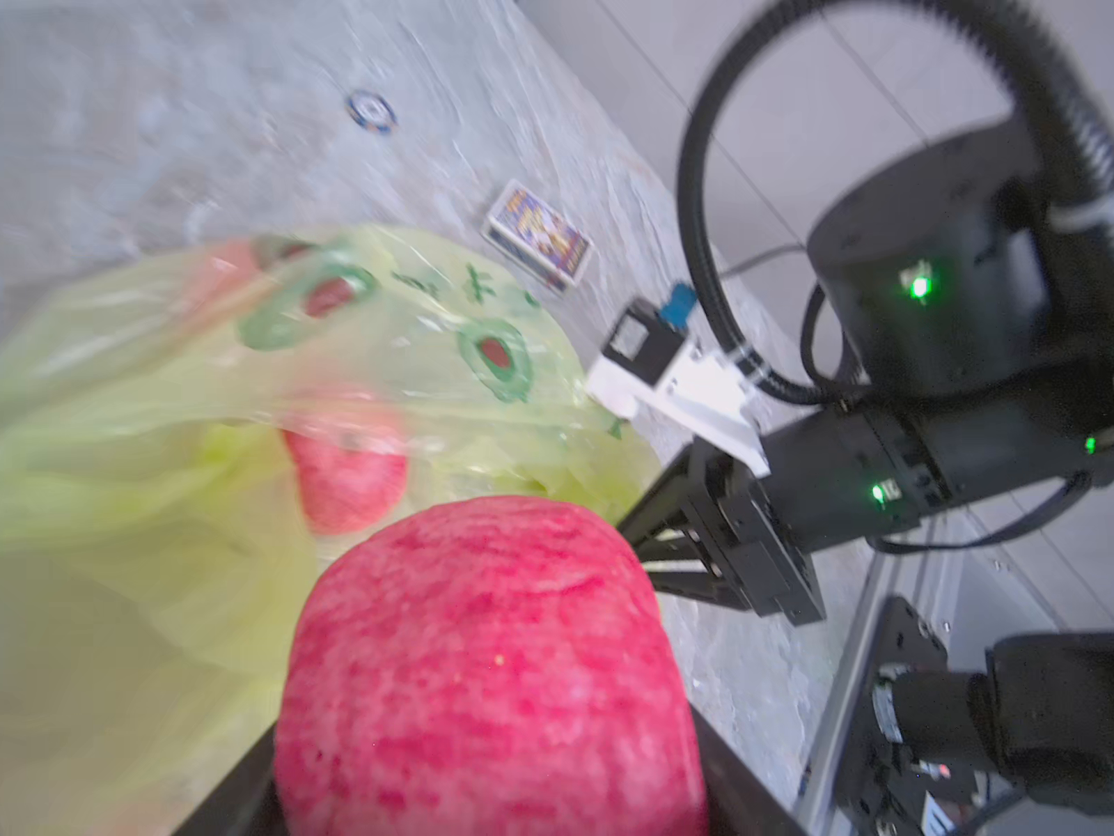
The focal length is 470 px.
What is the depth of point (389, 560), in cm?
8.0
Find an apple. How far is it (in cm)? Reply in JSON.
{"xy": [483, 674], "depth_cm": 6.4}
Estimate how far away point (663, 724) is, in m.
0.067
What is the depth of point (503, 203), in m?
0.398
